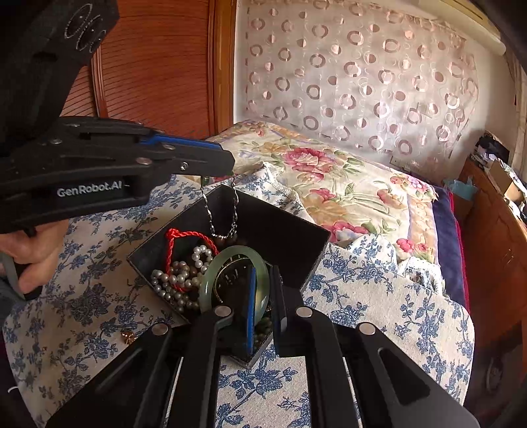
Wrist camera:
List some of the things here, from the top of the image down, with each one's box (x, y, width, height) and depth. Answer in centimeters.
- floral bedspread: [210, 120, 227, 143], 80.2 cm
- black box: [127, 185, 203, 182], 19.0 cm
- red cord bracelet: [165, 228, 53, 64], 17.3 cm

